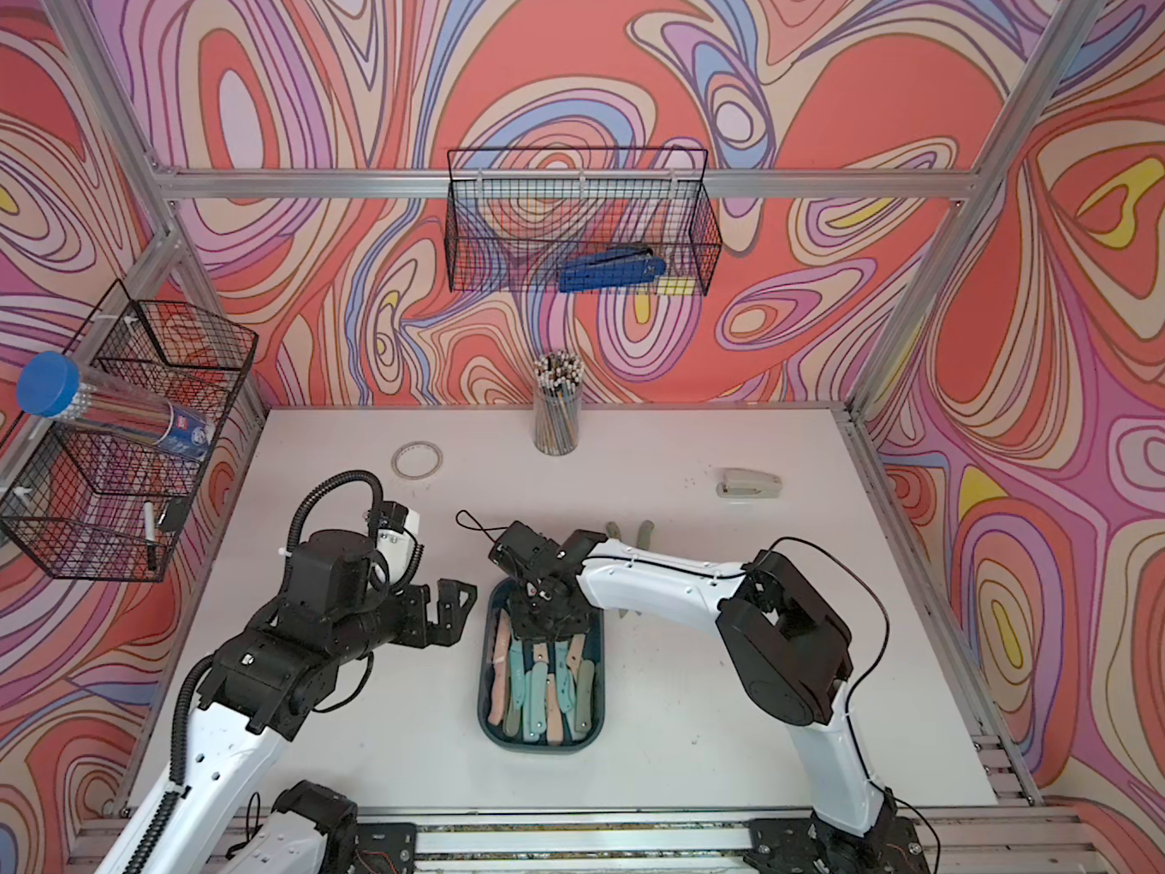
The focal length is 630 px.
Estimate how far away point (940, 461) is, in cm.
101.9
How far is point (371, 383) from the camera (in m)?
1.22
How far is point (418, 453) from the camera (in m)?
1.16
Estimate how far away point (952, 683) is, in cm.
90.3
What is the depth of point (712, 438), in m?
1.19
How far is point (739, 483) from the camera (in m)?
1.08
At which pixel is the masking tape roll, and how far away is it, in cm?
(441, 460), 114.7 cm
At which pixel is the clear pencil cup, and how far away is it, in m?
(558, 377), 1.023 m
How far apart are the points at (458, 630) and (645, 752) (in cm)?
35.8
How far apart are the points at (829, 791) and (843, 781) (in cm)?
2.9
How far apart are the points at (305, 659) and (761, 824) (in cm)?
60.3
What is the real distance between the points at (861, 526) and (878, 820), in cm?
53.3
